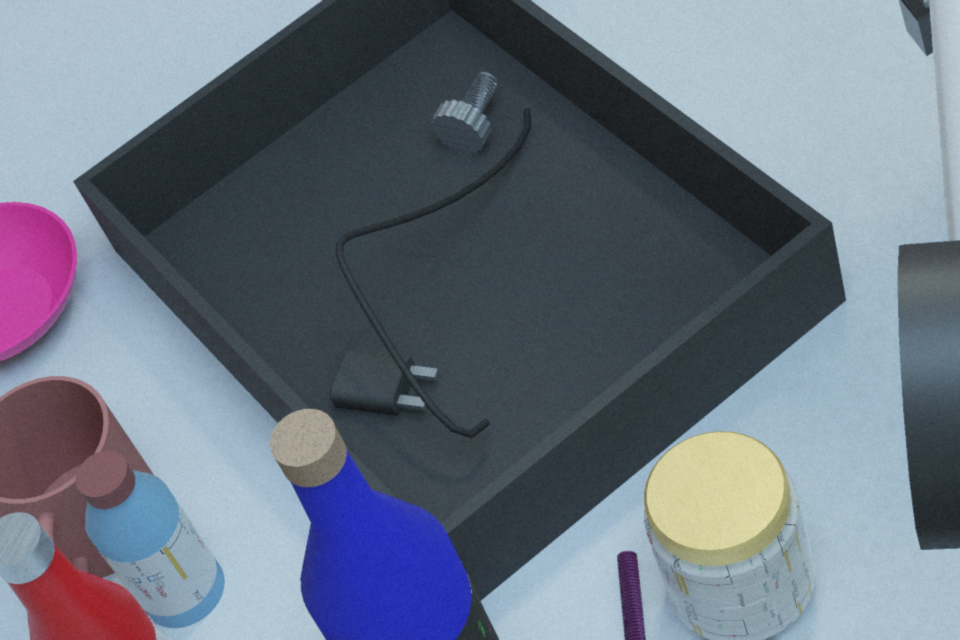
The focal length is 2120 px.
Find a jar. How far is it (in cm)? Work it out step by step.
Pixel: (729, 537)
Opposite edges: (654, 556), (803, 518)
Apparent span = √((803 − 654)² + (556 − 518)²) = 154 px
Physical span ≈ 8.0 cm
Depth = focal length × physical span ÷ apparent span = 2120 × 8.0 ÷ 154 = 110.1 cm
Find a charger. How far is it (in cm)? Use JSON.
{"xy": [376, 383], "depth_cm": 129.4}
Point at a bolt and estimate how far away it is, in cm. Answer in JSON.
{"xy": [631, 596], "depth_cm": 117.0}
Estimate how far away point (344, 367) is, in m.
1.308
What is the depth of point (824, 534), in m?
1.180
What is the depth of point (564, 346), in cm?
129.9
